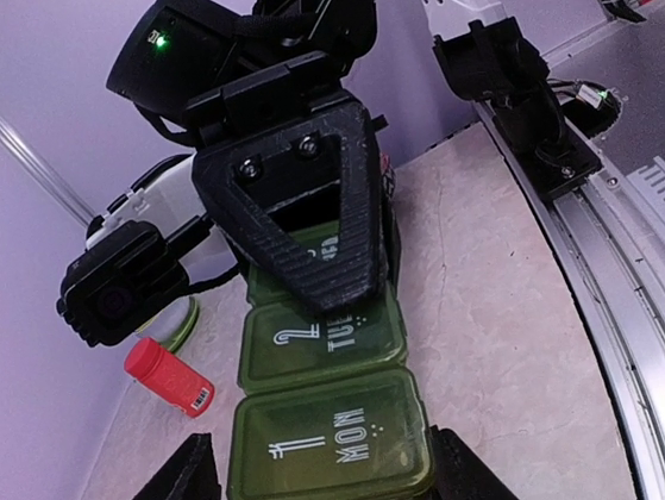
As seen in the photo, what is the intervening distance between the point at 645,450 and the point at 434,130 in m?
0.559

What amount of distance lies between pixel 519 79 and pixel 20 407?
0.813m

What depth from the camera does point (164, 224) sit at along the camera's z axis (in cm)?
17.1

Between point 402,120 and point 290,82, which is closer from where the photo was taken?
point 290,82

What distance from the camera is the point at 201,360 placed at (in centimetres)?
56.8

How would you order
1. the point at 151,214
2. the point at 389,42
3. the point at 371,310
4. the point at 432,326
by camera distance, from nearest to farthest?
the point at 371,310, the point at 151,214, the point at 432,326, the point at 389,42

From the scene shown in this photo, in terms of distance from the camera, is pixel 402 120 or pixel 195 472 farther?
pixel 402 120

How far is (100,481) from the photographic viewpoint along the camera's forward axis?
19.68 inches

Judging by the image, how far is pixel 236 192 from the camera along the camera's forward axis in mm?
130

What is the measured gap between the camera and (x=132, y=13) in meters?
0.545

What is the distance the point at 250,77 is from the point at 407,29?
490mm

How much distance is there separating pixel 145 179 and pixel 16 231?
2.303 feet

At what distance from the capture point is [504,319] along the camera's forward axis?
0.301 m

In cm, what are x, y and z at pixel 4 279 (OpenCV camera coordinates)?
(-58.2, 5.5, 58.6)

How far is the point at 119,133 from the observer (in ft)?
2.248

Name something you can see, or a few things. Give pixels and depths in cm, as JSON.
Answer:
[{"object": "MON box", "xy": [331, 447], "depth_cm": 7.5}]

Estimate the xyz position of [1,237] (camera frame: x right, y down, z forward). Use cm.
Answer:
(-61.1, -2.1, 60.9)

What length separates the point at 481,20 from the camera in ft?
1.014
